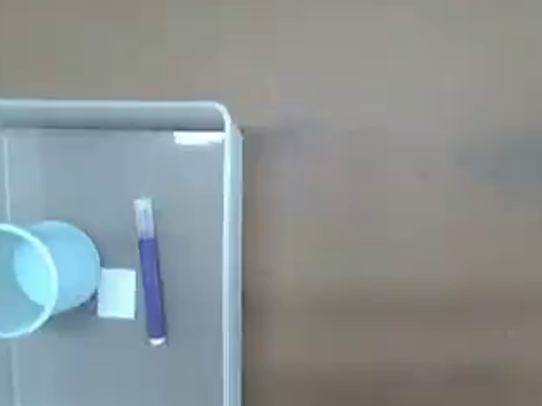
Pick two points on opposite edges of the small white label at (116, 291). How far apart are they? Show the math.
Actual size ≈ 4.6 cm
Edge pixels: (116, 269), (116, 319)
Apparent size = 319 - 269 = 50 px
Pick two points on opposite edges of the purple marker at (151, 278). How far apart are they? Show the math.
Actual size ≈ 13.5 cm
Edge pixels: (144, 198), (157, 345)
Apparent size = sqrt((157 - 144)^2 + (345 - 198)^2) = 148 px
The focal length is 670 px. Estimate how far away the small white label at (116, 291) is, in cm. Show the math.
Distance = focal length * actual size / apparent size = 670 * 4.6 / 50 = 61.6 cm
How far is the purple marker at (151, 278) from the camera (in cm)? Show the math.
Distance = focal length * actual size / apparent size = 670 * 13.5 / 148 = 61.1 cm
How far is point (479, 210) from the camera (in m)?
0.59
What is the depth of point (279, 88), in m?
0.58
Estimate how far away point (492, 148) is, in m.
0.58
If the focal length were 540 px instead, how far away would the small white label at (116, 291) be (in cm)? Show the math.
Distance = focal length * actual size / apparent size = 540 * 4.6 / 50 = 49.7 cm
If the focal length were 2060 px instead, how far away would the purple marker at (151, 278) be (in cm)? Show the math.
Distance = focal length * actual size / apparent size = 2060 * 13.5 / 148 = 187.9 cm
